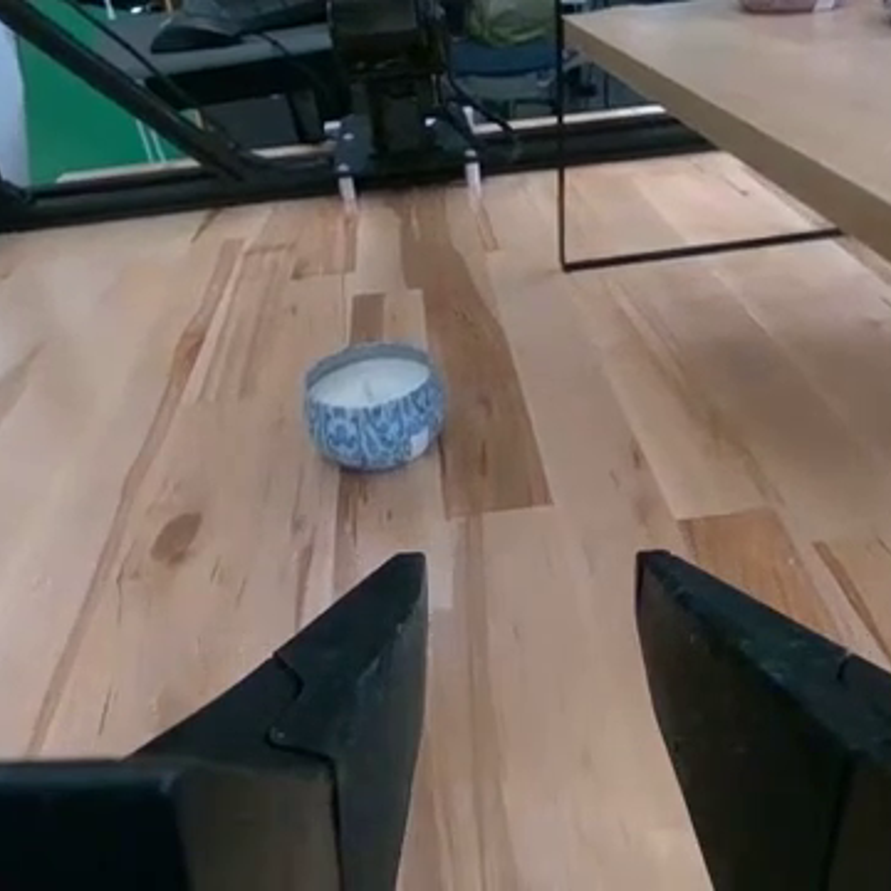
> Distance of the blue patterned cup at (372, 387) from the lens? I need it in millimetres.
In camera coordinates, the blue patterned cup at (372, 387) has a depth of 356 mm.
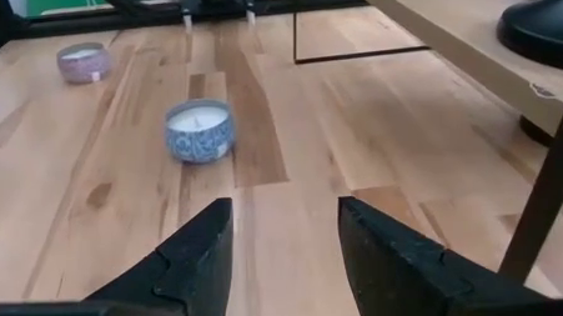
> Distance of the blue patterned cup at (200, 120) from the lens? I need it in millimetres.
In camera coordinates, the blue patterned cup at (200, 120) has a depth of 359 mm.
